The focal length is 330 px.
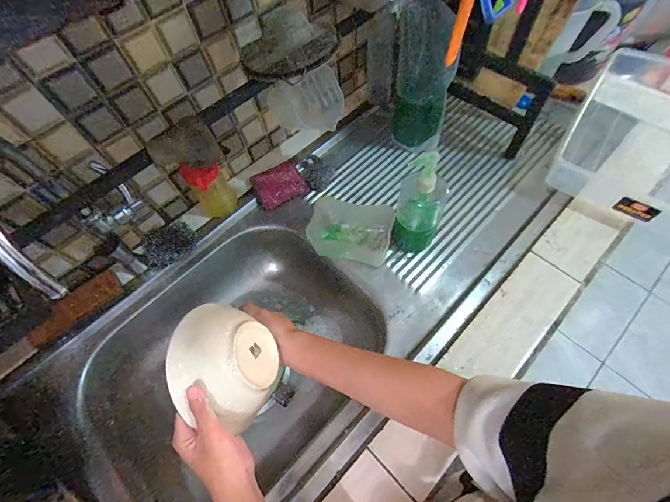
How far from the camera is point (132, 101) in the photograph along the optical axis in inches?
18.02

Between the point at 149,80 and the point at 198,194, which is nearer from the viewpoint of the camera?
the point at 149,80

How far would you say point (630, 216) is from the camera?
1.842ft

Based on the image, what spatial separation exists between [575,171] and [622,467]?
50.6cm

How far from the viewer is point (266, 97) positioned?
600 millimetres

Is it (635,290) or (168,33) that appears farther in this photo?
(635,290)

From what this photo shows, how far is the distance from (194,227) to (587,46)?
0.801 metres

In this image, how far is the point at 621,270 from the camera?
145.0 cm

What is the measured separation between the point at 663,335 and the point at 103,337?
74.33 inches

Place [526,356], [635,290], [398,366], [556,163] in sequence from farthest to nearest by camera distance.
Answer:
[635,290] → [556,163] → [526,356] → [398,366]

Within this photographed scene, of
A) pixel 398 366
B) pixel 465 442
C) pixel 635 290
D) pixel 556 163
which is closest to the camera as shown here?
pixel 465 442

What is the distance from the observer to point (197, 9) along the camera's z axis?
1.444ft

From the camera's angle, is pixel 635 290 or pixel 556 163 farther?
pixel 635 290

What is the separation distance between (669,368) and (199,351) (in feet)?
5.814

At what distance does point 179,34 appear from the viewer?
0.448m

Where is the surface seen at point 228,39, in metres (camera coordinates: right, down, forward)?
(-0.159, -0.315, 0.496)

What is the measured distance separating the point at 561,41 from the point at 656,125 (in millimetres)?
283

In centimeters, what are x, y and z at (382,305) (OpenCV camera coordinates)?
(7.9, 9.0, 54.6)

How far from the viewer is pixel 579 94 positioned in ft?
1.748

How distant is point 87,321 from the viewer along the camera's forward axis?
1.828 feet

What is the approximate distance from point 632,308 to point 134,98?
1.874m

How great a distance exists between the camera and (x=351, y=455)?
440 mm

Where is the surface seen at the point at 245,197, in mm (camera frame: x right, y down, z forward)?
(-177, -107, 658)
